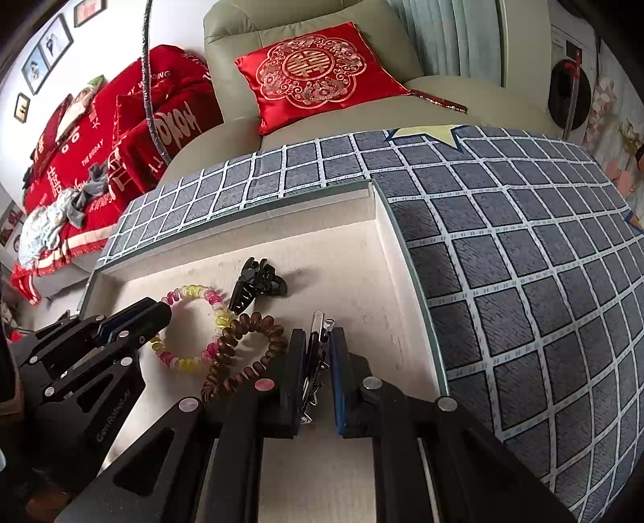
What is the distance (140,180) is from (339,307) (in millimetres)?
762

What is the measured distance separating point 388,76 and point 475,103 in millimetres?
257

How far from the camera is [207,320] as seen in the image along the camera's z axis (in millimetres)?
157

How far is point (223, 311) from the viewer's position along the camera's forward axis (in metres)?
0.152

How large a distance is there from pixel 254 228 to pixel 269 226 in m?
0.011

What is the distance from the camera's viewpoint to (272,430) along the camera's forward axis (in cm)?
6.4

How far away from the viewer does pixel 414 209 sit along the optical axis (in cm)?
16.9

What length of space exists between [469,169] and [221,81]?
2.987 ft

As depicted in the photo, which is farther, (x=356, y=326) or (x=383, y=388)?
(x=356, y=326)

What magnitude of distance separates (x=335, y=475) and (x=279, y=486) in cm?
3.0

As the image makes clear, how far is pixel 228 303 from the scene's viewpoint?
0.525 feet

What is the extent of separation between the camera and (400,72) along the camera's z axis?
60.8cm

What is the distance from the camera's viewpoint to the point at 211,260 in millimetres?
187

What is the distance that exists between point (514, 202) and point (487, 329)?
4.68 inches

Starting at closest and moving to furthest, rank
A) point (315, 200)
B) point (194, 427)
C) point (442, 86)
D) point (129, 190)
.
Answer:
point (194, 427), point (315, 200), point (442, 86), point (129, 190)

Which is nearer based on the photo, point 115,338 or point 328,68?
point 115,338

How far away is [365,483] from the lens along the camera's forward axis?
0.284 feet

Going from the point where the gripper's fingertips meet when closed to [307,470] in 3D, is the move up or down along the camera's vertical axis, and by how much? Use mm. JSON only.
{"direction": "down", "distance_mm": 62}

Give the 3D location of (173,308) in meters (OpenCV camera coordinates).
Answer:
(-0.111, 0.027, 0.171)

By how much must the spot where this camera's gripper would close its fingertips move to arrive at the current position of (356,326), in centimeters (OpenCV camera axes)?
(2.1, -0.8, 0.4)

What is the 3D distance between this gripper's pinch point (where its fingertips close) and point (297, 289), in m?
0.038

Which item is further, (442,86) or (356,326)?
(442,86)

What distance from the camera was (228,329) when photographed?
0.131m

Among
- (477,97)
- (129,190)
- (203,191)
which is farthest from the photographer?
(129,190)

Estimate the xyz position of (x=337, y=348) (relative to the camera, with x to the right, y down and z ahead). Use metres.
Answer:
(0.009, 0.031, 0.102)

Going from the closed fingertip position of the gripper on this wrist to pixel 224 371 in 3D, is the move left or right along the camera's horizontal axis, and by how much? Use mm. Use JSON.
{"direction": "left", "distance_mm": 54}

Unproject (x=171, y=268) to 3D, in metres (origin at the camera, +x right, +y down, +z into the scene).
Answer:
(-0.129, -0.005, 0.196)
